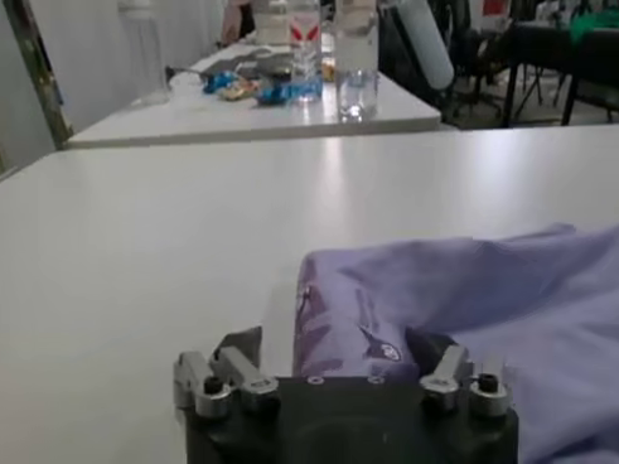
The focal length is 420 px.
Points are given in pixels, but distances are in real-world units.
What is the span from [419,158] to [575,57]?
2357mm

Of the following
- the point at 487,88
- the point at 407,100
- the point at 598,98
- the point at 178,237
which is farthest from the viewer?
the point at 487,88

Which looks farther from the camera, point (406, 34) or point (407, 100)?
point (406, 34)

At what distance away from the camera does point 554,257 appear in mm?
257

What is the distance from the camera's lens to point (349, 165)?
1.555 feet

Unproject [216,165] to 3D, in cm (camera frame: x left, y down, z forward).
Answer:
(11.2, -8.0, 50.3)

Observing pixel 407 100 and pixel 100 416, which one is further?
pixel 407 100

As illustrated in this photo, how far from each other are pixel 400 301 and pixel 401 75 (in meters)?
2.641

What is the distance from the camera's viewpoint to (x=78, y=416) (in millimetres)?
200

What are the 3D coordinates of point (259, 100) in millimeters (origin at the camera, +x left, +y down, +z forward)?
(95, -249, 792)

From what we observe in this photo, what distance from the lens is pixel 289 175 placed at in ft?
1.514

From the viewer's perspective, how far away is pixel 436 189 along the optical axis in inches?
15.97

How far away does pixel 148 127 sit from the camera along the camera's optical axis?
68.9 centimetres

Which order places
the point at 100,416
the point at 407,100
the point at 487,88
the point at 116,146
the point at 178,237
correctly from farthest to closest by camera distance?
the point at 487,88 > the point at 407,100 > the point at 116,146 > the point at 178,237 > the point at 100,416

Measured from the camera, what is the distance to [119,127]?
70.4 centimetres

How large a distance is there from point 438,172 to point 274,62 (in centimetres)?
99.6

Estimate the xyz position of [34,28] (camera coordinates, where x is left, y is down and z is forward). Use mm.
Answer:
(424, -313, 642)

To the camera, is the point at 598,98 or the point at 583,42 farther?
the point at 598,98

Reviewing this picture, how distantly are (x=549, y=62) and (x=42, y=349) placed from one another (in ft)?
9.563

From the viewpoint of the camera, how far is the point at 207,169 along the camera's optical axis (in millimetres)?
492

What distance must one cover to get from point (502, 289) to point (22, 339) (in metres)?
0.300

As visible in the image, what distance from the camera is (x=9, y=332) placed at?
0.256 metres

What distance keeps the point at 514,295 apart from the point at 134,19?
2.769ft
